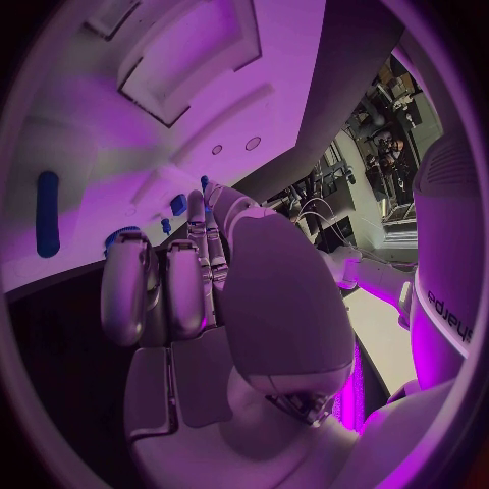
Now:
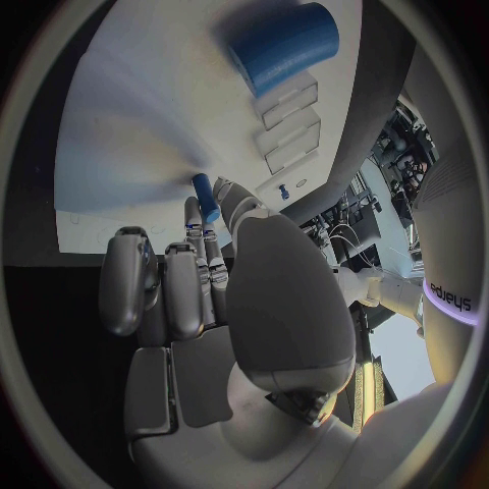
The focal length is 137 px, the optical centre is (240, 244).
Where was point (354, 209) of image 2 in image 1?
[327, 180]
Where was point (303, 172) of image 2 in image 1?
[253, 124]
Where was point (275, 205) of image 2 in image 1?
[221, 178]
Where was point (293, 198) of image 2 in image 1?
[249, 166]
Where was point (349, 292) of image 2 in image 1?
hidden
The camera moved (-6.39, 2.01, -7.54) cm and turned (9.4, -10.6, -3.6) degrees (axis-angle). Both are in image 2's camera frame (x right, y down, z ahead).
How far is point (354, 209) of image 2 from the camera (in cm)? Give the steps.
Same point in image 1: (327, 180)
Lens distortion: too large to triangulate
Estimated depth ≈ 120.3 cm
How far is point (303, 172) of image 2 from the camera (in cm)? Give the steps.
Same point in image 1: (253, 124)
Lens distortion: too large to triangulate
Estimated depth ≈ 20.9 cm
